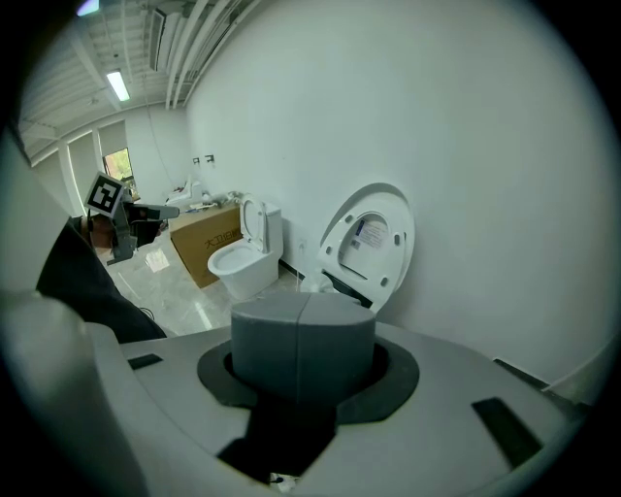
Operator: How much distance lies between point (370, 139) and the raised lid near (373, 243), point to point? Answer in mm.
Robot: I get 478 mm.
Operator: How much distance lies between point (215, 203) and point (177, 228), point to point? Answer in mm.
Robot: I get 445 mm.
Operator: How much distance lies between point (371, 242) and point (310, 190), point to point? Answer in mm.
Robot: I get 493 mm.
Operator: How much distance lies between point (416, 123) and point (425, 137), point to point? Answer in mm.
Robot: I get 64 mm.
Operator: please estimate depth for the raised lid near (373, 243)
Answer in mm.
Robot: 660 mm from the camera.
